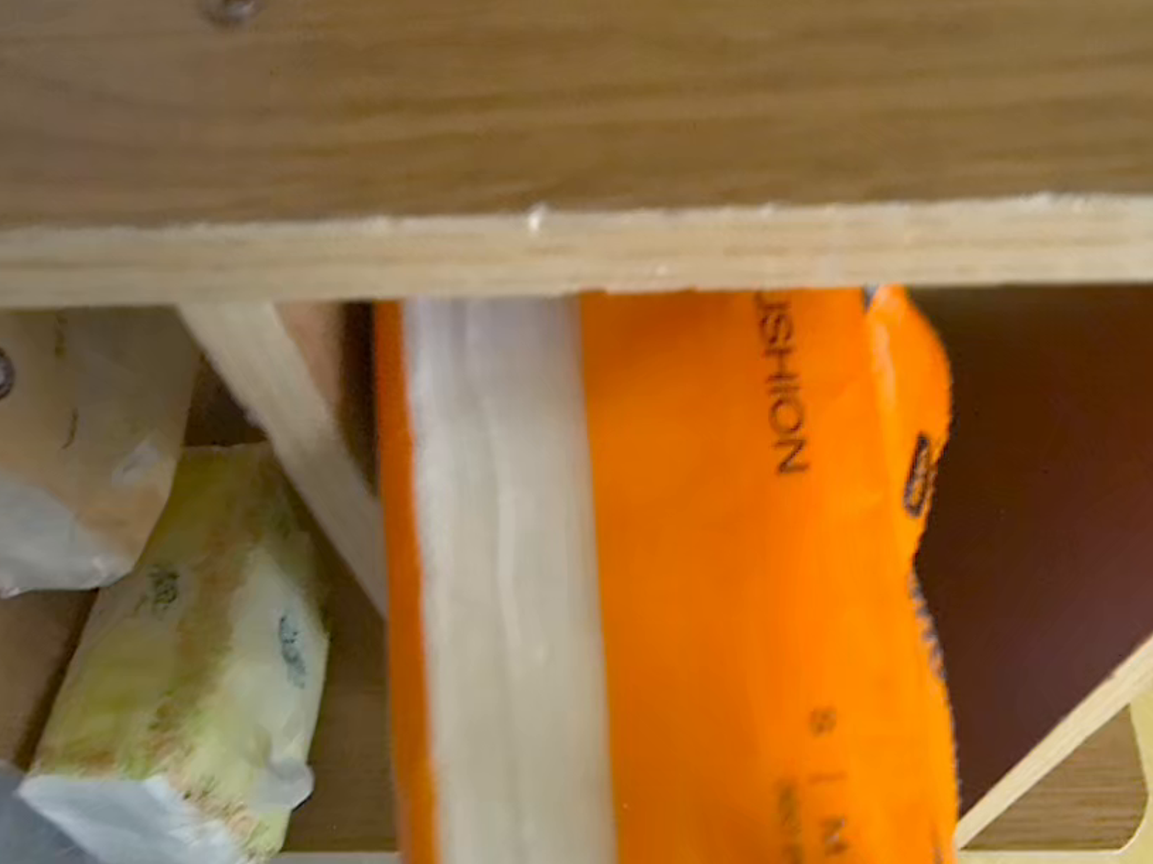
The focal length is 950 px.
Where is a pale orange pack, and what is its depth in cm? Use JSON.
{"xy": [665, 673], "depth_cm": 11.4}
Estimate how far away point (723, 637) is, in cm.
11.4
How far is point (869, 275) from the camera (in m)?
0.100
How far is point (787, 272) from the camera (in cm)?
10.0
